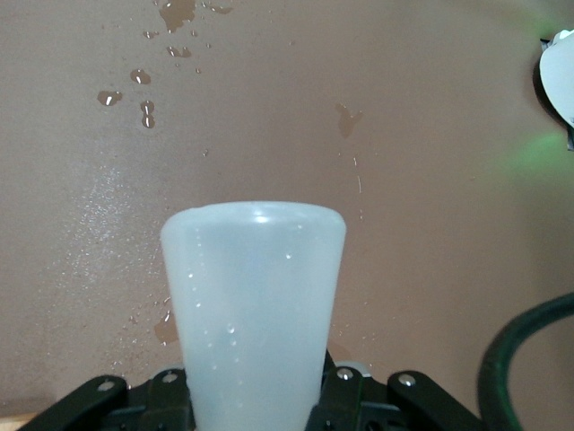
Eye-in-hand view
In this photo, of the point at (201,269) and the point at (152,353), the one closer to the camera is the point at (201,269).
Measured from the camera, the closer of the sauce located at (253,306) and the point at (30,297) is the sauce located at (253,306).
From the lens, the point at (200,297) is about 116 millimeters away.
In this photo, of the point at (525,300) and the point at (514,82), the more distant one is the point at (514,82).
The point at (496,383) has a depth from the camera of 361 millimeters.
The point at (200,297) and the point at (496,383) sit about 379 millimeters from each other.
